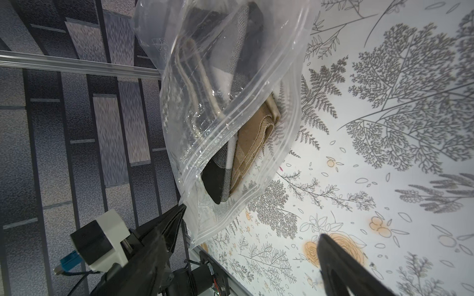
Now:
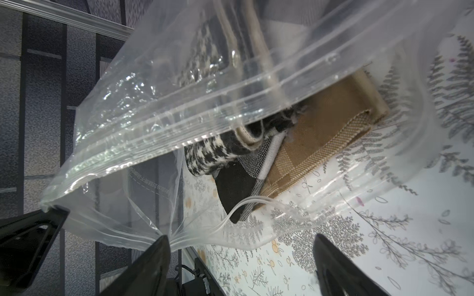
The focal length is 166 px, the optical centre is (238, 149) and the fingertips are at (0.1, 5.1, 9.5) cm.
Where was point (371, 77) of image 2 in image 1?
[273, 94]
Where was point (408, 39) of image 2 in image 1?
[285, 74]
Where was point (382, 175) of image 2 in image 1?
[286, 151]
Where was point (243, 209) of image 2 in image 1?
[221, 192]
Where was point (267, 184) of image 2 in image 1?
[234, 171]
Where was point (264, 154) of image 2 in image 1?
[225, 151]
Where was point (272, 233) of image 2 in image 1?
[245, 207]
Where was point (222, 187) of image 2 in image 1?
[205, 181]
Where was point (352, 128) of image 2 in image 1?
[263, 127]
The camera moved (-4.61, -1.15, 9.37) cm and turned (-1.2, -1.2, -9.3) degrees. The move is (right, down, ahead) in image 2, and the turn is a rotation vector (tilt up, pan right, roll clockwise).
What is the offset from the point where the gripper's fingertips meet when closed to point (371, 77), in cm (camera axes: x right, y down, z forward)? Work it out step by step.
In image 1: (273, 94)
Lens distortion: small
Without the rotation = (273, 94) rotated by (1.2, 1.2, 9.3) degrees = (286, 97)
Disparity in x = 286 - 371 = -85 px
Pixels from centre = 286 - 238 = 48 px
Depth = (focal length * move right - pixels from centre * move ahead) / disparity = (166 * (-4.61) - 48 * 9.37) / (-85) = (-765.26 - 449.76) / (-85) = -1215.02 / (-85) = 14.3 cm
Right of the camera: about 11.4 cm
Down from the camera: about -5.8 cm
From the fingertips = (right, down, depth) - fingertips = (11.4, -5.8, 14.3) - (0.1, 5.1, 9.5) = (11.3, -10.9, 4.8) cm
If I closed now, would that point be between the fingertips? no
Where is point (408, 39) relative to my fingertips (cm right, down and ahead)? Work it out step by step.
In image 1: (285, 74)
Lens distortion: small
Without the rotation = (285, 74) rotated by (1.2, 1.2, 9.3) degrees = (301, 78)
Disparity in x = 301 - 408 = -107 px
Pixels from centre = 301 - 238 = 63 px
Depth = (focal length * move right - pixels from centre * move ahead) / disparity = (166 * (-4.61) - 63 * 9.37) / (-107) = (-765.26 - 590.31) / (-107) = -1355.57 / (-107) = 12.7 cm
Right of the camera: about 13.0 cm
Down from the camera: about -7.9 cm
From the fingertips = (right, down, depth) - fingertips = (13.0, -7.9, 12.7) - (0.1, 5.1, 9.5) = (12.9, -13.0, 3.2) cm
If I closed now, would that point be between the fingertips? no
